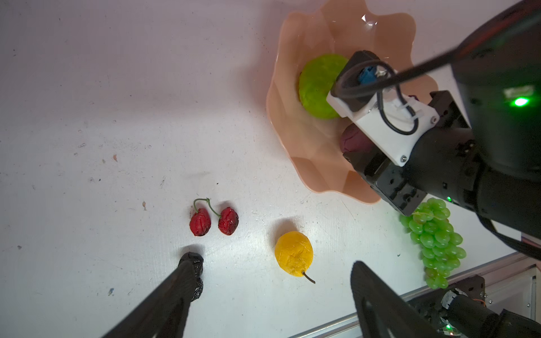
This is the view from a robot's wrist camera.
If you cropped rows off the top of the photo one at a time, which of the bumpy lime-green ball or the wrinkled yellow fruit located at (294, 251) would disappear first?
A) the wrinkled yellow fruit B) the bumpy lime-green ball
-> B
With scissors working down from the picture's top, which of the bumpy lime-green ball or the wrinkled yellow fruit located at (294, 251) do they reach first?
A) the wrinkled yellow fruit B) the bumpy lime-green ball
-> B
